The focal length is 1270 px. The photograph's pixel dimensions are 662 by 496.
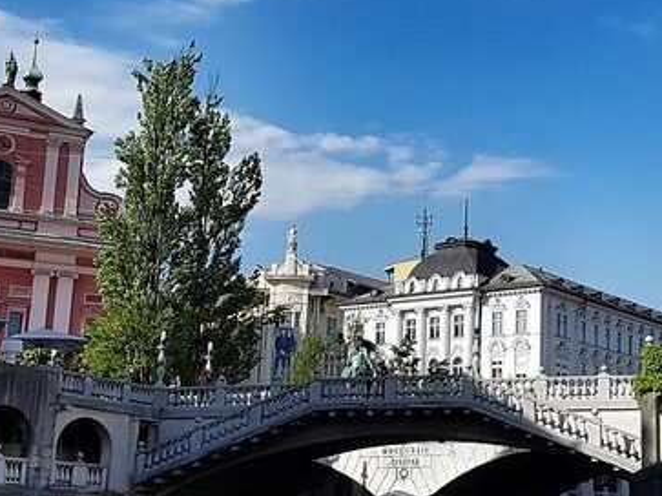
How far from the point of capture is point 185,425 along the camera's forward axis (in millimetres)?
48875

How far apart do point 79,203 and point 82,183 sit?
1251mm

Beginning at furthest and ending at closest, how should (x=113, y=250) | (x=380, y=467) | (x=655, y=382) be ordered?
(x=380, y=467), (x=113, y=250), (x=655, y=382)

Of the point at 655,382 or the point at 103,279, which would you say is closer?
the point at 655,382

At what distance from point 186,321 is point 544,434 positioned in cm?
1568

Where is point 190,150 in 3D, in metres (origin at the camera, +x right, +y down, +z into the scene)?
(-5.71, -4.04, 53.71)

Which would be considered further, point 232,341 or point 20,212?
point 20,212

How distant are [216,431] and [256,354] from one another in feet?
27.0

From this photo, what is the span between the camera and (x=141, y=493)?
1865 inches

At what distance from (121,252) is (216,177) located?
4.91 m

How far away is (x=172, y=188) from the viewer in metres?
52.9

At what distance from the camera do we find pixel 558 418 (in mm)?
43881

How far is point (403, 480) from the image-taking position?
61257 mm

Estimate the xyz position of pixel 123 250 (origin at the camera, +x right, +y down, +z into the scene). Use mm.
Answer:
(-8164, 106, 52202)

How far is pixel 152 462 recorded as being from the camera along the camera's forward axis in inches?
1860

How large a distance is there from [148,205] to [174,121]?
3913 mm

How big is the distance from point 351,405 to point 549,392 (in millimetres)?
7703

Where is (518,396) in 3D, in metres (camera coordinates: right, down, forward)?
(6.67, 5.30, 44.67)

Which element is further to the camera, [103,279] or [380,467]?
[380,467]

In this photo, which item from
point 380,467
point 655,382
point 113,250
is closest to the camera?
point 655,382

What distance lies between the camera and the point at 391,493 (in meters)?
61.6

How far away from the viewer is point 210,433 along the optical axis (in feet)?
153

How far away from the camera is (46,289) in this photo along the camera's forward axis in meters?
66.8
